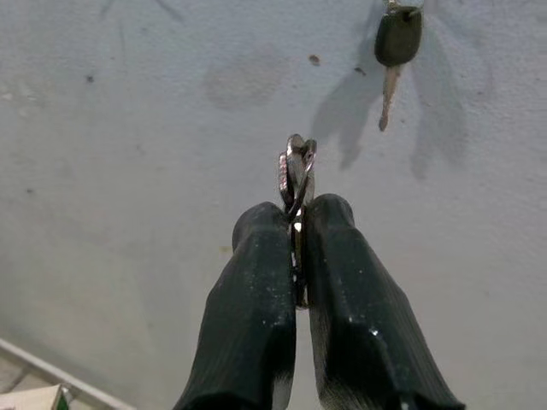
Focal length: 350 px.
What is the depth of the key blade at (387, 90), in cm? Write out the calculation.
True size ≈ 4.1 cm
Edges: (378, 126), (394, 67)
Size in pixels = sqrt((394 - 378)^2 + (126 - 67)^2) = 61 px
Depth = focal length * true size / size in pixels = 350 * 4.1 / 61 = 23.5 cm
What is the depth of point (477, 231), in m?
0.260
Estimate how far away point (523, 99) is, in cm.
21.1
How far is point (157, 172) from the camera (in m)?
0.372
